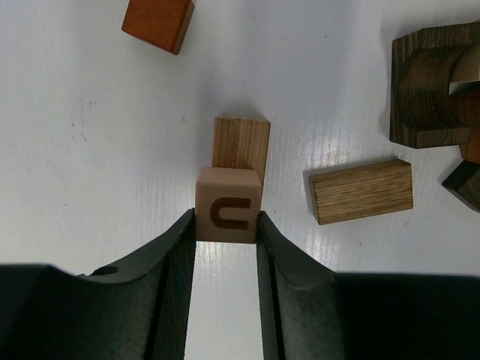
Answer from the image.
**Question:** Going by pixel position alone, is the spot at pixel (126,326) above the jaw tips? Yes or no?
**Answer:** No.

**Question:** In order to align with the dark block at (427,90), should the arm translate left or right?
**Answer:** Right.

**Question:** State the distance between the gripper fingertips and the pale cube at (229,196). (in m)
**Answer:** Around 0.020 m.

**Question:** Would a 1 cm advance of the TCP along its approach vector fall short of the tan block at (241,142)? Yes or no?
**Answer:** Yes.

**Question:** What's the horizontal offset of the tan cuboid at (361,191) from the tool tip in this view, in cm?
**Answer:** 8.0 cm right.

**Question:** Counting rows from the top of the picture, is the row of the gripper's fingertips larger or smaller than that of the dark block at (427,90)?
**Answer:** Larger.

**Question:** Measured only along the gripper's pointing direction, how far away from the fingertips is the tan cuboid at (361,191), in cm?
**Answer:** Around 2.8 cm.

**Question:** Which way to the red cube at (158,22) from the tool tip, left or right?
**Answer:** Left.

